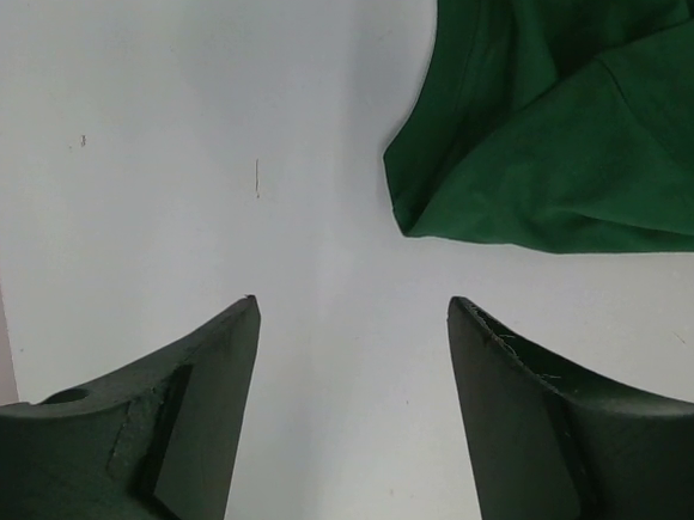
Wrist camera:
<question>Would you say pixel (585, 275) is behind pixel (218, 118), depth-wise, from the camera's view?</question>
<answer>No</answer>
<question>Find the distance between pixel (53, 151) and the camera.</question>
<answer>About 34.6 centimeters</answer>
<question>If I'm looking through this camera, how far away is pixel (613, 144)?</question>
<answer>About 20.2 centimeters</answer>
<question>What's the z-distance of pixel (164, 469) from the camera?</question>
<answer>About 8.0 centimeters</answer>
